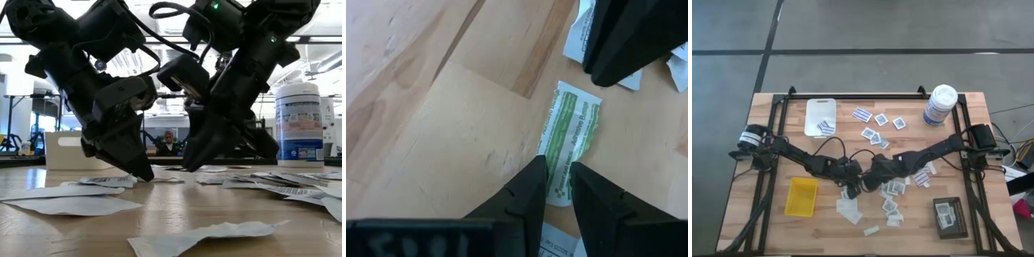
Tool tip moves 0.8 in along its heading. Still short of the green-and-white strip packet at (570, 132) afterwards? no
